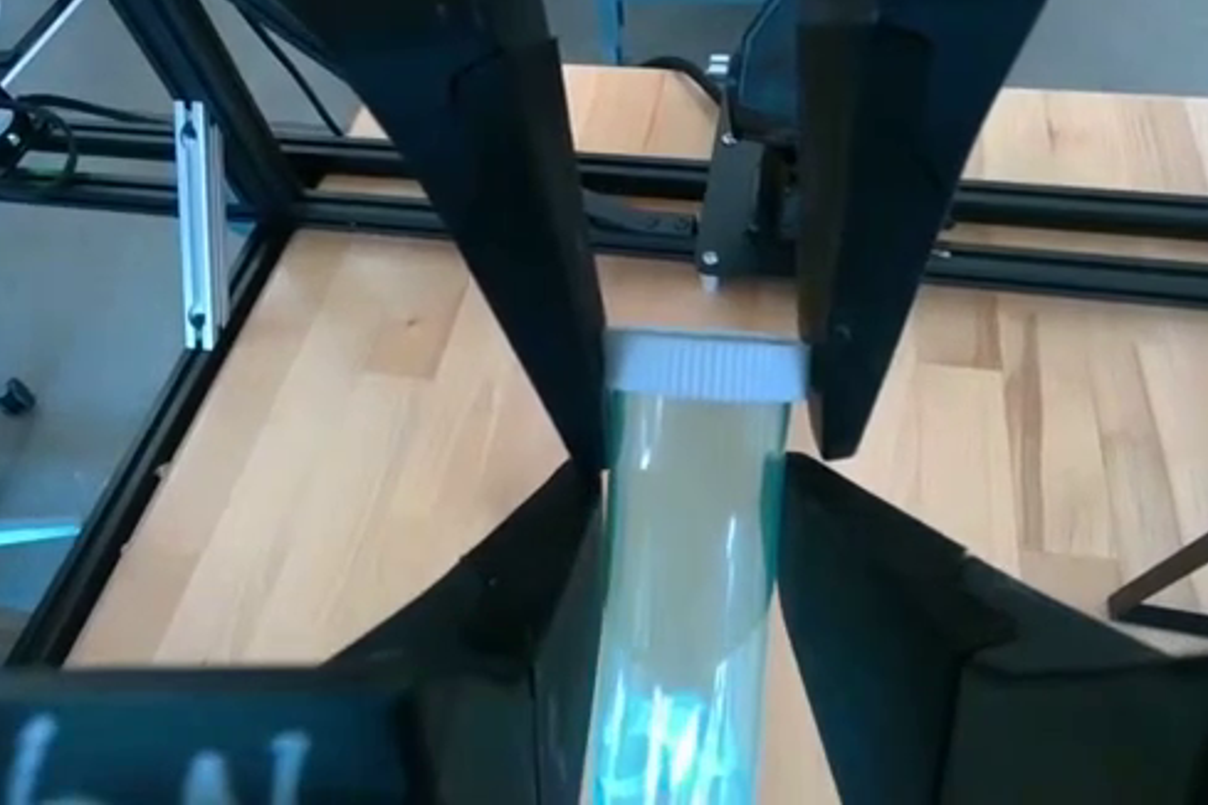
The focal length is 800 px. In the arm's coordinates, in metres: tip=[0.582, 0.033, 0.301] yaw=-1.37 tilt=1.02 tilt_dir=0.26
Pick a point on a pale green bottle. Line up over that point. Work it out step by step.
Pale green bottle: at (690, 537)
Where the gripper would land: (699, 489)
Offset right in the picture ≈ -0.001 m
Offset up in the picture ≈ -0.012 m
Picture right, in the arm's axes = (cos(yaw), sin(yaw)) = (cos(-1.37), sin(-1.37)) = (0.199, -0.980)
Picture up, in the arm's axes = (-sin(yaw), cos(yaw)) = (0.980, 0.199)
Move = offset right × picture right + offset up × picture up = -0.001 × (0.199, -0.980) + (-0.012) × (0.980, 0.199) = (-0.012, -0.001) m
New position = tip + move = (0.582, 0.033) + (-0.012, -0.001) = (0.570, 0.032) m
Length of the move = √((-0.012)² + (-0.001)²) = 0.012 m
Lined up to begin with (within 0.02 m)? 0.012 < 0.02, so yes
